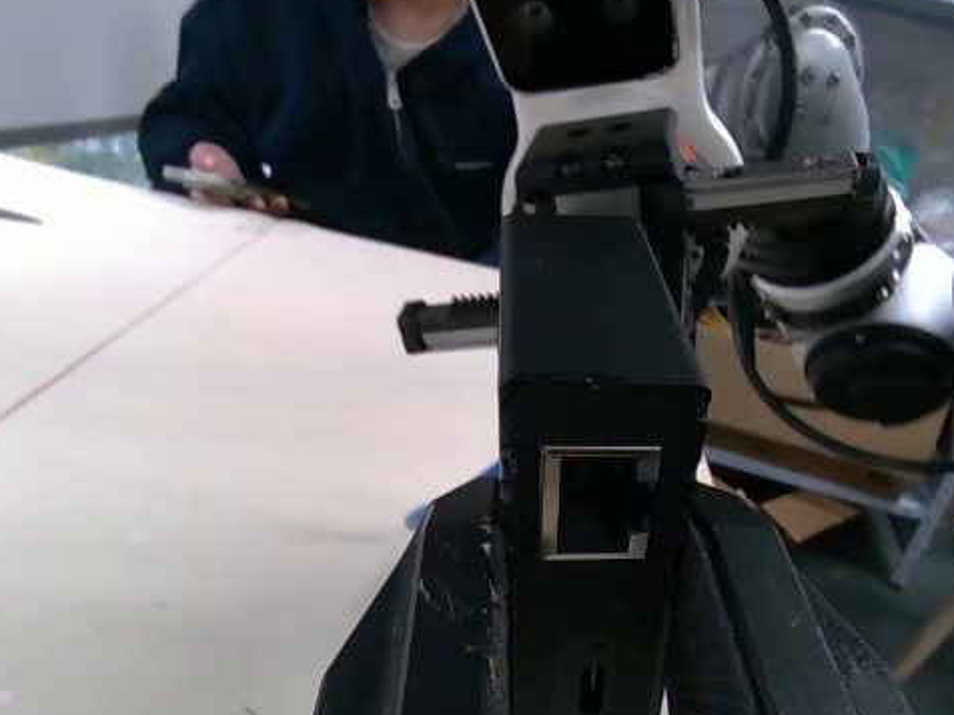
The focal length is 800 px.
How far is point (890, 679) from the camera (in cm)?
6.5
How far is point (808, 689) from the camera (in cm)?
6.2
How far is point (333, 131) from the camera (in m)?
0.92
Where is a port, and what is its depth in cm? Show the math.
Pixel: (598, 489)
Edges: (542, 503), (654, 503)
Size in the image = 654 − 542 = 112 px
True size ≈ 1.2 cm
Depth = focal length × true size ÷ size in the image = 800 × 1.2 ÷ 112 = 8.6 cm
